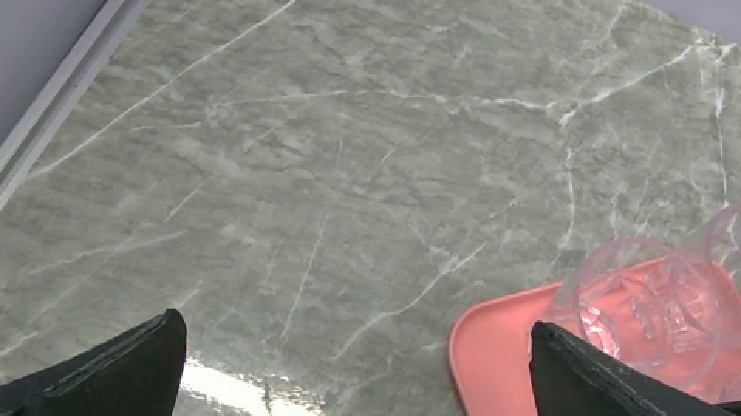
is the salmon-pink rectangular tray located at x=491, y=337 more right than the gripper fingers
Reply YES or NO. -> YES
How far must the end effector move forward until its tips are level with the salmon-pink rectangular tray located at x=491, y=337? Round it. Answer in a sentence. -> The approach depth from the fingertips to the salmon-pink rectangular tray located at x=491, y=337 is about 13 centimetres.
